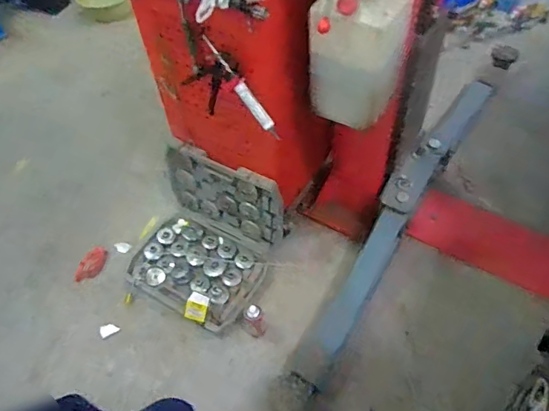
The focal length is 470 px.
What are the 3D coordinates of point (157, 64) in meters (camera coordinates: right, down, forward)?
(-0.367, -0.444, 1.483)

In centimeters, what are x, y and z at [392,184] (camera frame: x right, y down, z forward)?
(41.6, -7.3, 168.1)

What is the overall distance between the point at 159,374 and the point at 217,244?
1.702 ft

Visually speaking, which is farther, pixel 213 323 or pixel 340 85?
pixel 213 323

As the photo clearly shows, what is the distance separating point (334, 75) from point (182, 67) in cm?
52.1

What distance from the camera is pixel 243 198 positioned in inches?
67.40

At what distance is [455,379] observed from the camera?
1.515 m

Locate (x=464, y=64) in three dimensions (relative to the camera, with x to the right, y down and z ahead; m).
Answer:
(1.044, -0.773, 2.645)

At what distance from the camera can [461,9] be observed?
2.579 meters

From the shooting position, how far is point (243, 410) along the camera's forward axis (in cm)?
152.8

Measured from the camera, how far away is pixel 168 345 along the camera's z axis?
1.621 m

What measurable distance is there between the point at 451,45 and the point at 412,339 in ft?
5.742

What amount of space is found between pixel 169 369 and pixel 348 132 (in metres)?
1.094

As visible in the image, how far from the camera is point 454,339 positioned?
156.3cm

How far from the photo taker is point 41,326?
6.086 feet

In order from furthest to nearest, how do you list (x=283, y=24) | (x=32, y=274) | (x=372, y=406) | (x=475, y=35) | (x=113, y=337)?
(x=475, y=35) → (x=32, y=274) → (x=113, y=337) → (x=372, y=406) → (x=283, y=24)

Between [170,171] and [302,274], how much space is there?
0.636 meters

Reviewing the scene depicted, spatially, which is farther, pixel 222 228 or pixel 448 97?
pixel 448 97

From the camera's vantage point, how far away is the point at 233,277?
5.734ft

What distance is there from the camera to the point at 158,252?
1829 mm

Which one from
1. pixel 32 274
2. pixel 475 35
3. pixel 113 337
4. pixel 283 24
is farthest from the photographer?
pixel 475 35

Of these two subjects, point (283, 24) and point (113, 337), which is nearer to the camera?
point (283, 24)

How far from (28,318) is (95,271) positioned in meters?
0.320
